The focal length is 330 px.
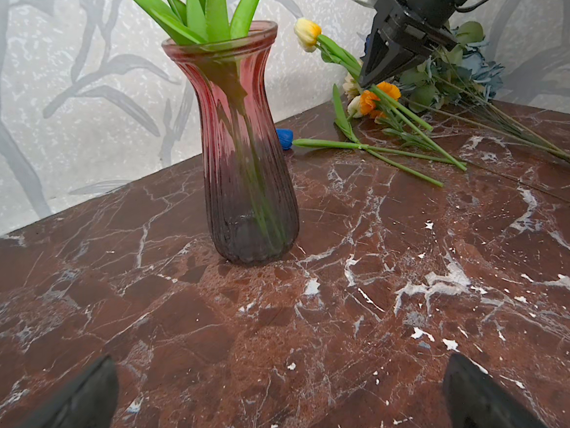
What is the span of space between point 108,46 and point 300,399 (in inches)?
20.80

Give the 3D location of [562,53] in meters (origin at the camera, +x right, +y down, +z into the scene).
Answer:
(0.497, -0.271, 0.576)

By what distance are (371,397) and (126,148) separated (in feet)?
1.705

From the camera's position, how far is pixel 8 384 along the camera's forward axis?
11.52 inches

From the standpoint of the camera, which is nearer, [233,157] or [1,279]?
[233,157]

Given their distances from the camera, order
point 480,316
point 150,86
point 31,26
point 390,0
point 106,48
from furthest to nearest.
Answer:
point 150,86 > point 106,48 > point 31,26 > point 390,0 > point 480,316

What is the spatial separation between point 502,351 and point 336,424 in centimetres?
14.0

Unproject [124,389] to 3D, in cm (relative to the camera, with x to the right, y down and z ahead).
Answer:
(-13.0, 13.1, 27.7)

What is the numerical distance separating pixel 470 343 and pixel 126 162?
1.825 feet

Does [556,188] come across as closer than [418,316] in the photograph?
No

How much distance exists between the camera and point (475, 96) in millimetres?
581

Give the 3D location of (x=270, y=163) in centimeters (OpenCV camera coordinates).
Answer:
(-1.5, -4.7, 32.4)

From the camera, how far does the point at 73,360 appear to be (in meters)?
0.303

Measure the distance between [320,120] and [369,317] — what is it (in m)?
0.456

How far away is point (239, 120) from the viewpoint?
292 millimetres

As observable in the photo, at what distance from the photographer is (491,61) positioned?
0.620 meters

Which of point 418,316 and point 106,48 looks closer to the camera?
point 418,316

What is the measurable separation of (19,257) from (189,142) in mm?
317

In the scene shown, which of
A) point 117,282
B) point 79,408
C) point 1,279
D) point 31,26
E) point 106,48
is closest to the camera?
point 79,408

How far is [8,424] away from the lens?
26.6cm

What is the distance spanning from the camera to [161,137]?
23.51 inches

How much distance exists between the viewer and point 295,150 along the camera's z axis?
0.575 meters

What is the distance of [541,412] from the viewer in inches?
9.16
